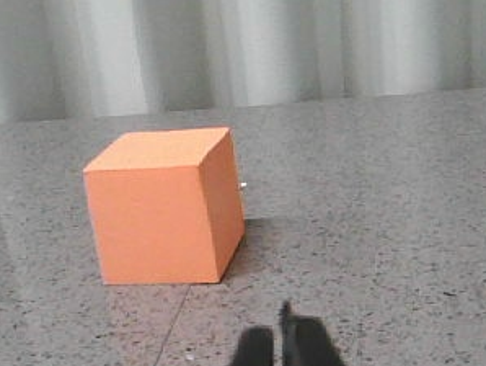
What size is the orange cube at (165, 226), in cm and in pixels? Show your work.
Actual span ~ 8.1 cm
Opposite edges: (160, 131), (169, 283)
Span in the image = sqrt((169 - 160)**2 + (283 - 131)**2) = 152 px
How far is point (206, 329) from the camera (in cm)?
35.3
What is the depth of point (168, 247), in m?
0.393
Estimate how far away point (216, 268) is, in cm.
39.2
